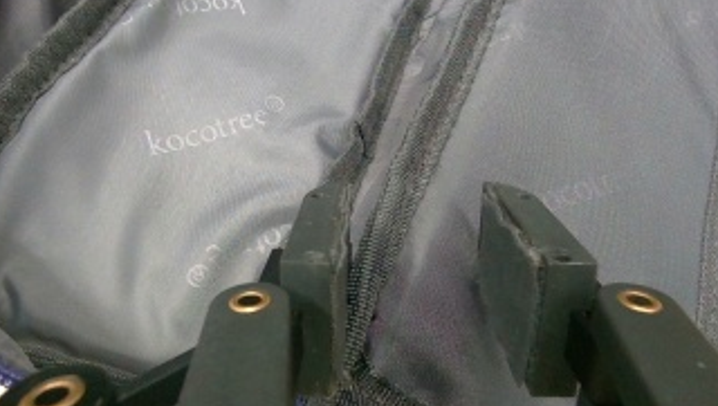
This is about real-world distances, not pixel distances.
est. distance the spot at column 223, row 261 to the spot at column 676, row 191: 14.6 centimetres
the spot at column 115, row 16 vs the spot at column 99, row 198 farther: The spot at column 115, row 16
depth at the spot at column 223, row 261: 13.8 centimetres
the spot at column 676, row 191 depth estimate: 15.8 centimetres
